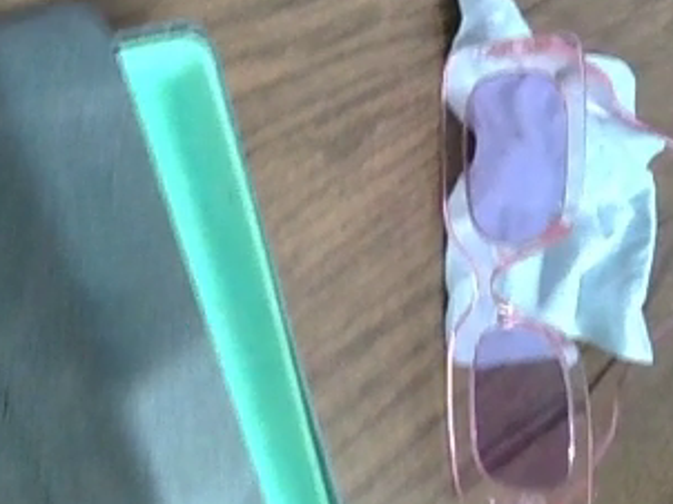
1. How far would I have to move to get from the surface at [391, 360] to the surface at [642, 248] in a straight line in centimetres? Just the number.
11.8
2. which is nearer, the surface at [391, 360] or the surface at [642, 248]
surface at [391, 360]
3. I'm wondering how far the surface at [564, 270] is from the surface at [593, 199]. (in centimetres) Just the number.
3.2
4. I want to know how far the surface at [564, 270] is from the camera. (in centimetres) Just the number.
30.0
